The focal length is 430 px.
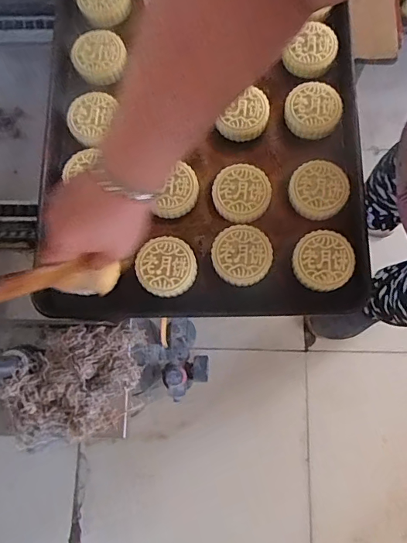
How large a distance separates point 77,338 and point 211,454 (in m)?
0.77

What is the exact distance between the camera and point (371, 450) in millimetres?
1130

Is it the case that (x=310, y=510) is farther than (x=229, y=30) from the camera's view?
Yes

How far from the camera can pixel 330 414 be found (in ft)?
3.79

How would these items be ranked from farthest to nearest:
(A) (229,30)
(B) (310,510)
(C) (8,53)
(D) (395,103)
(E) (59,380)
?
(D) (395,103), (B) (310,510), (C) (8,53), (E) (59,380), (A) (229,30)

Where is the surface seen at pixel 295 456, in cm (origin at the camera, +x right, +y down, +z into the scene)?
(24.4, 48.7, 114.2)

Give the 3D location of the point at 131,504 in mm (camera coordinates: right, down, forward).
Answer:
(-180, 593, 1124)

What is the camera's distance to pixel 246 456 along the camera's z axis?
115.8 cm

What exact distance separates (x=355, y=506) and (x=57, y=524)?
2.494 ft

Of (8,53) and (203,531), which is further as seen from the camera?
(203,531)

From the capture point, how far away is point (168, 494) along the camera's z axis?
3.729ft

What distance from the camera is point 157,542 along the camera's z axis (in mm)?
1109

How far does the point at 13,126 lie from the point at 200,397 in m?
0.82

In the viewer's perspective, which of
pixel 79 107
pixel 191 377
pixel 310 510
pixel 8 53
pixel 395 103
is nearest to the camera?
pixel 79 107

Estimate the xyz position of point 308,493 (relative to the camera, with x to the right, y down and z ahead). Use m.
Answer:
(0.273, 0.575, 1.121)

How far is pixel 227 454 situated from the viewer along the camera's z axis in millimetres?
1161

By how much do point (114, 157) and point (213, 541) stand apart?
1086 mm

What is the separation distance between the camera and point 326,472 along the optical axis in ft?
3.69

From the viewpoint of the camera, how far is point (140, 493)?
1.13m

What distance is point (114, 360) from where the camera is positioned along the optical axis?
1.749 feet

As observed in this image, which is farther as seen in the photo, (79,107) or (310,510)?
(310,510)

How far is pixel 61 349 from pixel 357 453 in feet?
3.00

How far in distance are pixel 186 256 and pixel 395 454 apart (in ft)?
3.10
